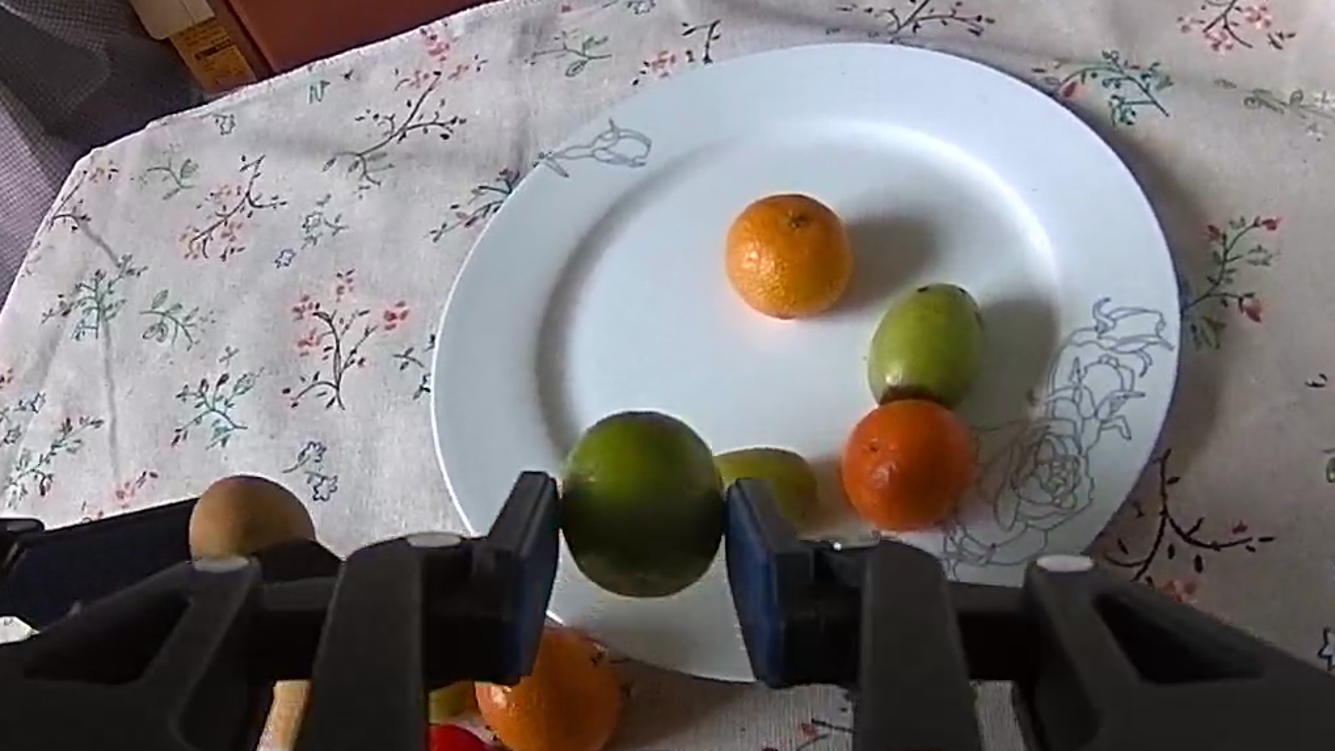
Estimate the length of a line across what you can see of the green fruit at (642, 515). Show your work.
Real span ≈ 2.7 cm
Edge pixels: (642, 412), (642, 596)
Apparent span = 596 - 412 = 184 px
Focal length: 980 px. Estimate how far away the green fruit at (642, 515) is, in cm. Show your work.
Depth = focal length * real span / apparent span = 980 * 2.7 / 184 = 14.4 cm
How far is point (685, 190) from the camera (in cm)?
30.4
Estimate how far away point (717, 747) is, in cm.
19.5
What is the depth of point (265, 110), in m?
0.42
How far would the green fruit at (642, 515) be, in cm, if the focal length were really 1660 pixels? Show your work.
Depth = focal length * real span / apparent span = 1660 * 2.7 / 184 = 24.4 cm
